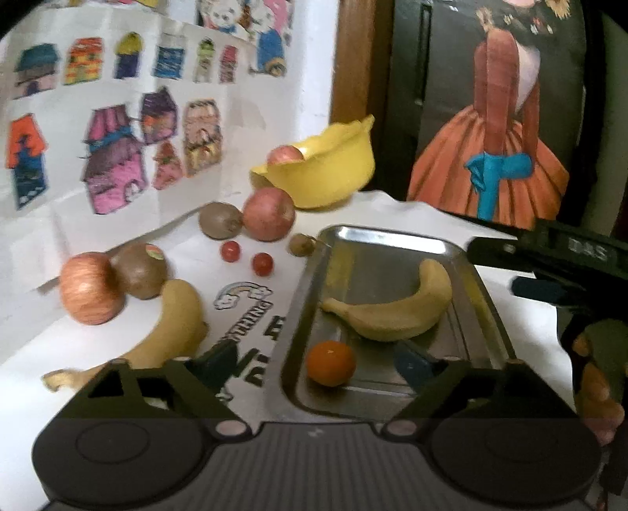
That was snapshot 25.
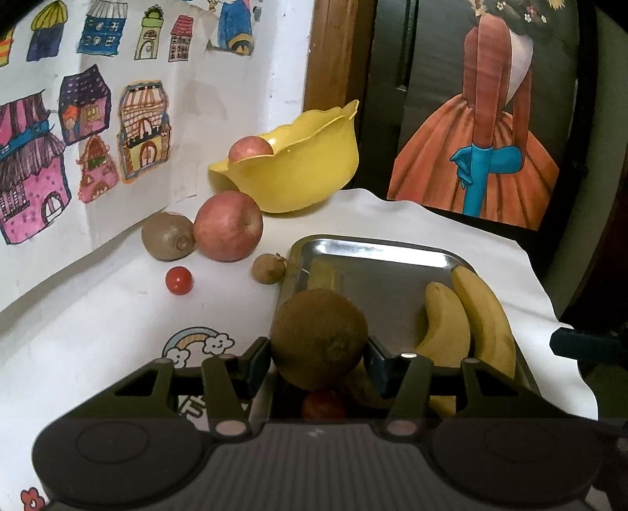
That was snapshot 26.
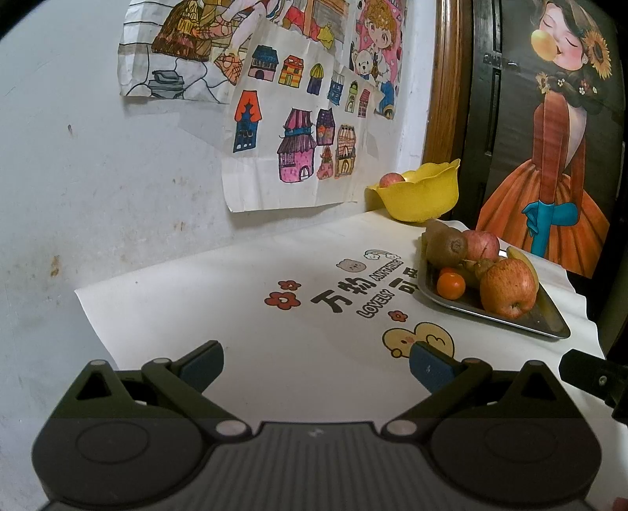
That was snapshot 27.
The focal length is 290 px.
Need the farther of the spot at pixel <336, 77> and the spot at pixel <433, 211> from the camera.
The spot at pixel <433, 211>

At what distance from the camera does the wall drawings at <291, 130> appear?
Roughly 38.3 centimetres

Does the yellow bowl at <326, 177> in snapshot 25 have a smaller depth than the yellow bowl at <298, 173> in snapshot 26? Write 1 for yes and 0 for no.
0

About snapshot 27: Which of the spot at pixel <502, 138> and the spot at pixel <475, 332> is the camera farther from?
The spot at pixel <502, 138>

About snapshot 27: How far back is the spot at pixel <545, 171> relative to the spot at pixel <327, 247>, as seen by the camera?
Roughly 33.4 centimetres

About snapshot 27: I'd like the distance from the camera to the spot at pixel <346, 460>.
Roughly 4.6 centimetres

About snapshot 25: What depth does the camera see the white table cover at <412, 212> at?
Roughly 52.1 centimetres

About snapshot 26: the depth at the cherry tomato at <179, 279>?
Roughly 22.9 centimetres

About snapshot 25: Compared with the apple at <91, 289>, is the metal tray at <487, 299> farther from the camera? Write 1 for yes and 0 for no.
1

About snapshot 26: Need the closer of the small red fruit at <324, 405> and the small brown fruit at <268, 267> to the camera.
The small red fruit

